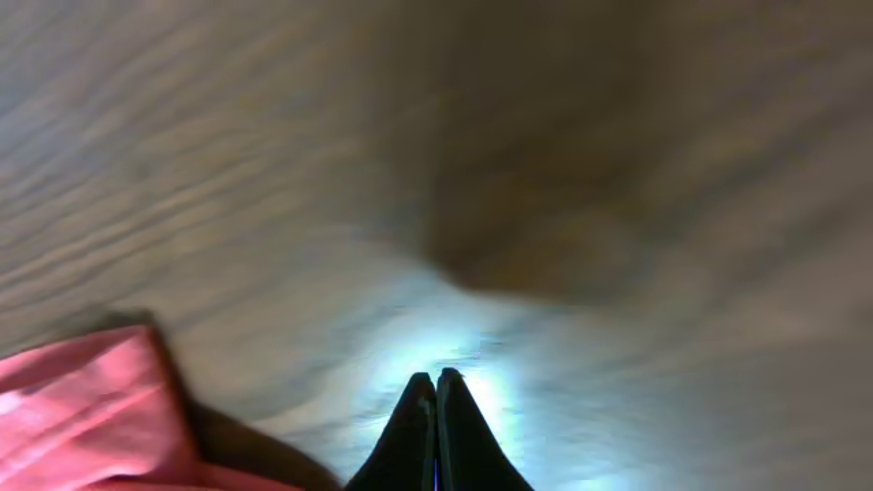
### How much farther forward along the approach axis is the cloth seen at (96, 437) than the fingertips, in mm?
29

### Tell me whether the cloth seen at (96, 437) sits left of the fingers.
yes

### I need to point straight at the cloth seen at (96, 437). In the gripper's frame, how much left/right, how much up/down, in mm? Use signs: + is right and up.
(-107, -43)

